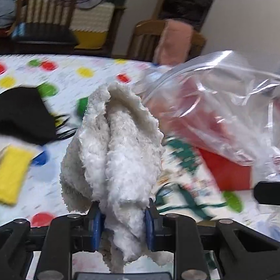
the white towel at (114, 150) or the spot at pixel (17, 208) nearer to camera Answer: white towel at (114, 150)
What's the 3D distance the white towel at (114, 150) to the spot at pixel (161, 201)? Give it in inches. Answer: 8.1
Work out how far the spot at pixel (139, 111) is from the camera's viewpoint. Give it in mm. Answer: 159
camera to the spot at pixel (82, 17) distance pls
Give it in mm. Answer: 1710
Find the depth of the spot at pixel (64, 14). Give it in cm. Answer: 160.3
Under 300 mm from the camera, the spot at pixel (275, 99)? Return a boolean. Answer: True
